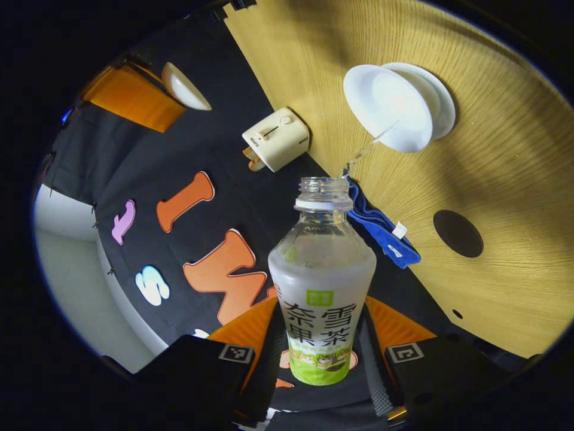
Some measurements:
> Work out whether pixel (186,340) or the dark round coaster at (457,233) is the more distant one.
the dark round coaster at (457,233)
> Estimate the camera's range to pixel (228,318). Round it.
0.57 m
> Say which is nearer to the lens: pixel (241,117) or pixel (455,185).
pixel (455,185)
> Distance from camera to pixel (299,277): does it exceed 0.062 m?
yes
